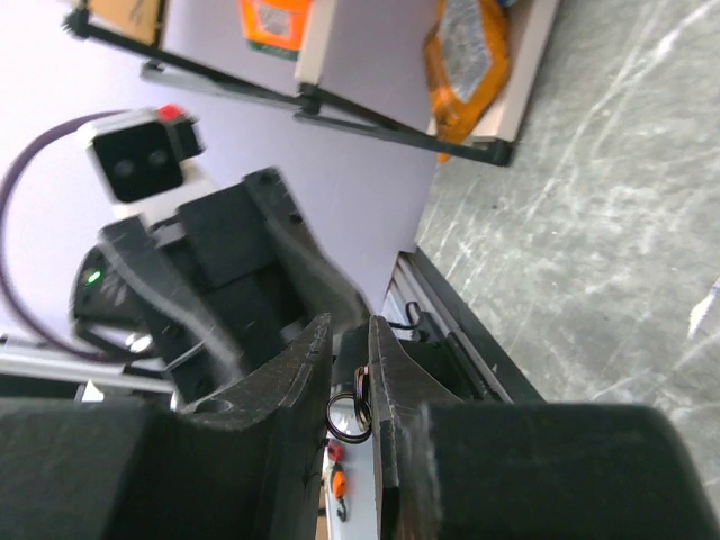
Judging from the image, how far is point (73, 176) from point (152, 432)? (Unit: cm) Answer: 77.1
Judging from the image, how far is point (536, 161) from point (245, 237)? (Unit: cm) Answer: 30.0
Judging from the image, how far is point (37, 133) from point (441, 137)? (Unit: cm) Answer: 56.9
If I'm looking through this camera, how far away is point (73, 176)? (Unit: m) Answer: 0.658
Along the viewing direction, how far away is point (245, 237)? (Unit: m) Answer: 0.242
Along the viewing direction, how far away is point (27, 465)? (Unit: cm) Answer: 3.1
